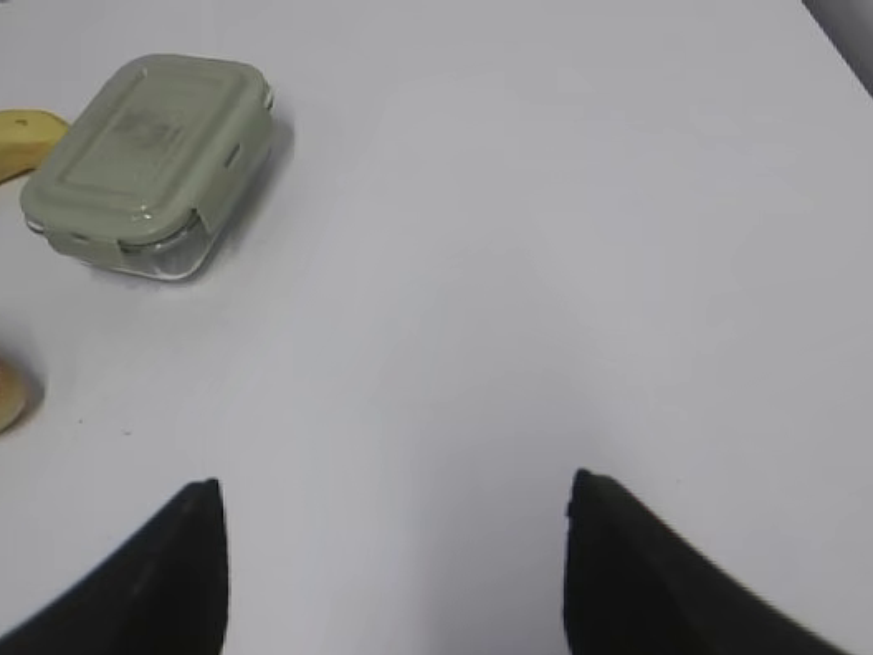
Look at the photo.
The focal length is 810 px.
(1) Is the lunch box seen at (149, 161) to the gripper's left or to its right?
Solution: Left.
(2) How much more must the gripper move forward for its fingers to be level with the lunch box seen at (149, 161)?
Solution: 339 mm.
